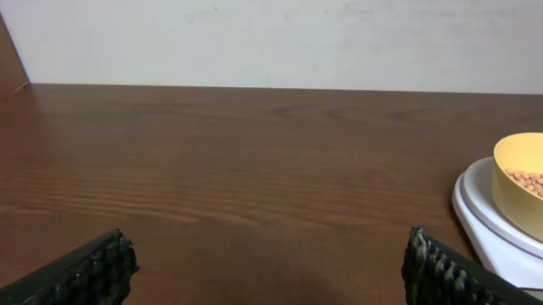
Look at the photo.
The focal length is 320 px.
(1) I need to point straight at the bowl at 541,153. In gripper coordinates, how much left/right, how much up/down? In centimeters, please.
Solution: right 26.1, down 7.4
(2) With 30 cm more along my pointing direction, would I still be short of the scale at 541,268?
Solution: no
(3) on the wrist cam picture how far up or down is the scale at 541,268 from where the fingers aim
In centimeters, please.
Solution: down 12.7
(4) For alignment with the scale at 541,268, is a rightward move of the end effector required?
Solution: yes
